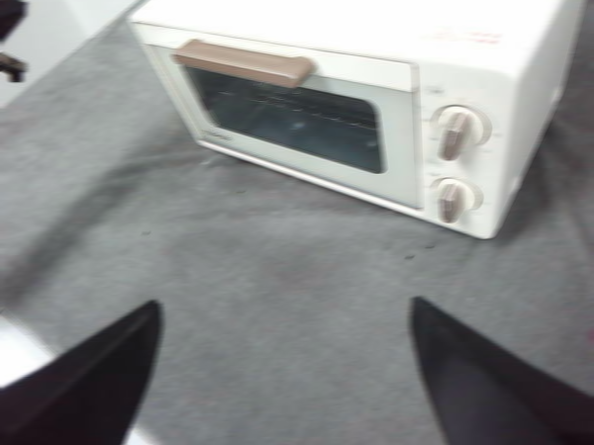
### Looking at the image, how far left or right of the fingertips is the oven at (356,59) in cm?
Right by 5.0cm.

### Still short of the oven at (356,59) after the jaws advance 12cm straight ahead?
Yes.

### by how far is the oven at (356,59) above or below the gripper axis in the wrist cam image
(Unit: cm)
Up by 5.4cm.

